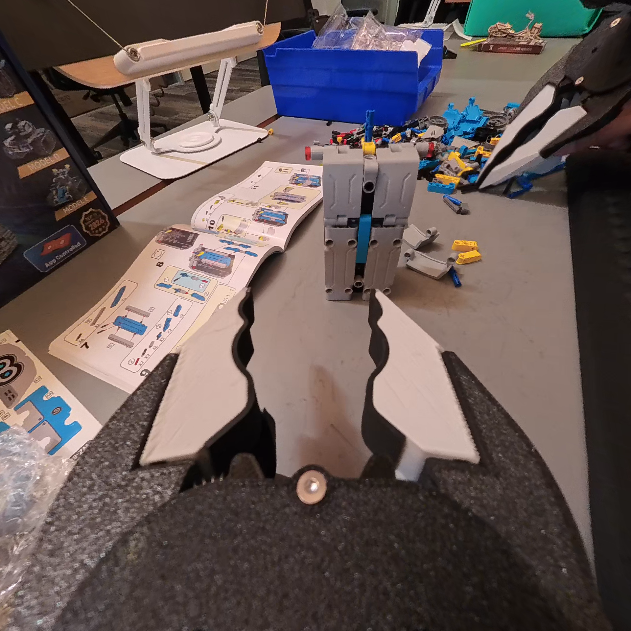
estimated depth of the white desk lamp seen at (191, 51) (cm):
31.9
the grey table seen at (512, 341) camera distance (cm):
20.3
the upright grey block assembly seen at (367, 222) camera distance (cm):
17.6
spatial distance the upright grey block assembly seen at (367, 222) to the blue bin seen at (348, 81) (cm):
44.0
the blue bin seen at (348, 81) to the spot at pixel (200, 193) depth separation (cm):
8.6
closer: the open instruction booklet seen at (191, 269) or the spot at pixel (376, 479):
spot at pixel (376, 479)
